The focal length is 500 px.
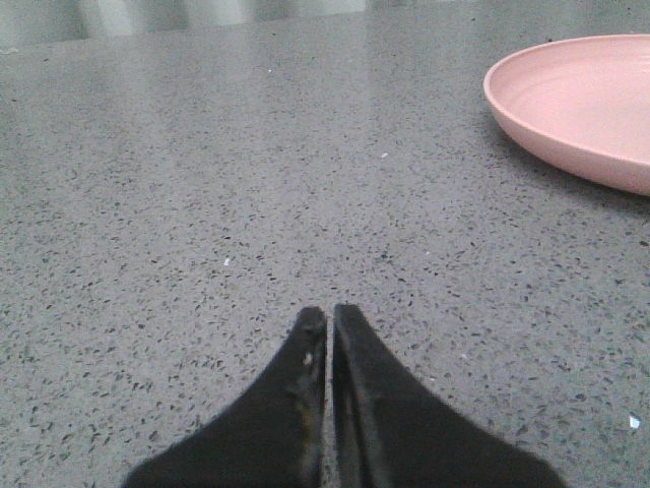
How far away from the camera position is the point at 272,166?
293 mm

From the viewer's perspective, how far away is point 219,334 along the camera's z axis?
0.606 feet

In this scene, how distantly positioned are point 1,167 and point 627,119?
0.384m

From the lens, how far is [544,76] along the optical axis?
1.088 ft

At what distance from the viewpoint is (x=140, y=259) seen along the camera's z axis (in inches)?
8.95

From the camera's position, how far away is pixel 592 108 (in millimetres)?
310

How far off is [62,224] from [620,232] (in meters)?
0.263

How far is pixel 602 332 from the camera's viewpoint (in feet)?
0.560

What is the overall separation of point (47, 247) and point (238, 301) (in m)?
0.109

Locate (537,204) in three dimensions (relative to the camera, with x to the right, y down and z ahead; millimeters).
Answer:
(100, -9, 237)

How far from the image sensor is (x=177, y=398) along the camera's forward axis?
16.3 centimetres

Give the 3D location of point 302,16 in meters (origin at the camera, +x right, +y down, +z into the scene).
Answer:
(-0.029, -0.251, 0.610)

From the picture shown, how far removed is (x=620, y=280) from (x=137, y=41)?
21.87 inches

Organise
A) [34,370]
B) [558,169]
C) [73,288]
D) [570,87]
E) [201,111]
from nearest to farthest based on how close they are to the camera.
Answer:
1. [34,370]
2. [73,288]
3. [558,169]
4. [570,87]
5. [201,111]

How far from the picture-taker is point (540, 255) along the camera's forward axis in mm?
206

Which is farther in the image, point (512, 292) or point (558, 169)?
point (558, 169)

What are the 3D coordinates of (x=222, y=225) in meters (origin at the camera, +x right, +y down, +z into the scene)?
(-0.050, 0.001, 0.245)

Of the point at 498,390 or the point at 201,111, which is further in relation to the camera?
the point at 201,111

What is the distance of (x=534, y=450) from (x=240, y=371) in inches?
3.65

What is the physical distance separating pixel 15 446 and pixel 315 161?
0.643 ft

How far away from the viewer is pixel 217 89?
413mm

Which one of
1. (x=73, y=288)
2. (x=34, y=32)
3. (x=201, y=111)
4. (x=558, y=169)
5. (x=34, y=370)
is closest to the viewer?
(x=34, y=370)

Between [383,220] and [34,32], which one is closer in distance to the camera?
[383,220]
